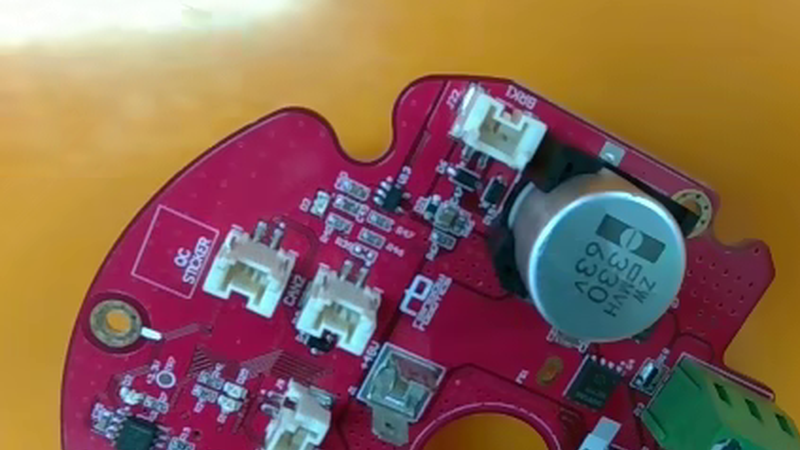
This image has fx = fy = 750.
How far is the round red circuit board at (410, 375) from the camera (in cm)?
10.3
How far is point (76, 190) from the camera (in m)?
0.112
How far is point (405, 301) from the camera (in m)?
0.098
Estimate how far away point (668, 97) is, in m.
0.110
